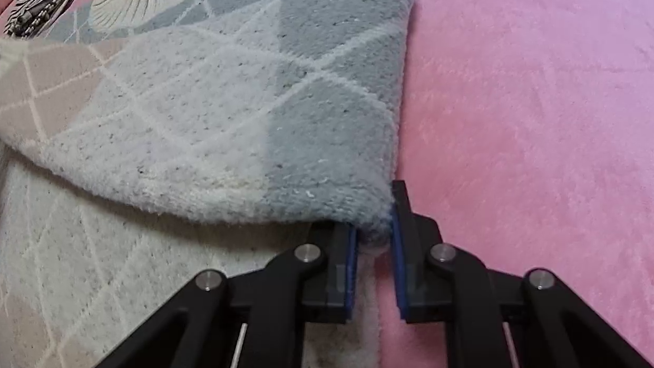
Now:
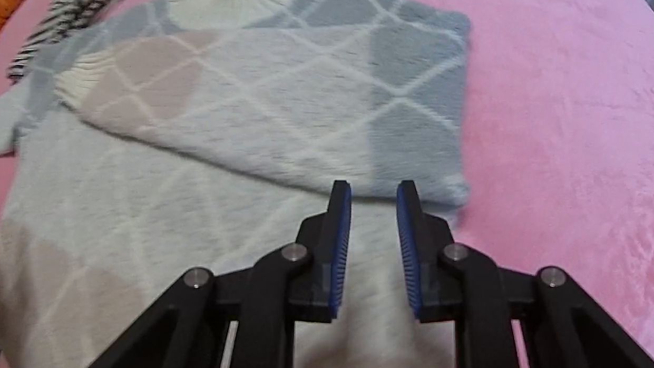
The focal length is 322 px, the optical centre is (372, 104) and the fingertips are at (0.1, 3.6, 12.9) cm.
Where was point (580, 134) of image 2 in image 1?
[570, 112]
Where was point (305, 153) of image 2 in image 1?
[176, 162]
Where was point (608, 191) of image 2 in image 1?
[615, 193]
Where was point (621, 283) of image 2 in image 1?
[636, 327]
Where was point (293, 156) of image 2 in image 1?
[159, 168]
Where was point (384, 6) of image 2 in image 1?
out of view
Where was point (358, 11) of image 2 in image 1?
out of view
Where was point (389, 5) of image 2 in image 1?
out of view
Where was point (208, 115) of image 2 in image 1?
[92, 130]
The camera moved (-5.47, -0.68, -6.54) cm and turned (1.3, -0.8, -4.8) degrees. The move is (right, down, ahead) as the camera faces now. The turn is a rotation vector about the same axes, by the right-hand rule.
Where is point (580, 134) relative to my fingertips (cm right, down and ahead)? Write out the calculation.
In image 1: (570, 112)
Lens distortion: too large to triangulate
Depth by eye ≈ 21.2 cm
Right of the camera ≈ 16.2 cm
Down from the camera ≈ 2.3 cm
From the fingertips = (right, down, depth) − fingertips = (16.2, 2.3, 21.2) − (0.1, 3.6, 12.9) = (16.1, -1.3, 8.3) cm
Between the fingers? no
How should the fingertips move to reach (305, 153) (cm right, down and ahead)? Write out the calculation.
In image 1: (176, 162)
Lens distortion: too large to triangulate
Depth by eye ≈ 20.4 cm
Right of the camera = (x − centre x) × depth / focal length = (305 − 372) × 20.4 / 322 = -4.2 cm
Down from the camera = (y − centre y) × depth / focal length = (153 − 104) × 20.4 / 322 = 3.1 cm
From the fingertips = (right, down, depth) − fingertips = (-4.2, 3.1, 20.4) − (0.1, 3.6, 12.9) = (-4.3, -0.5, 7.5) cm
Between the fingers? no
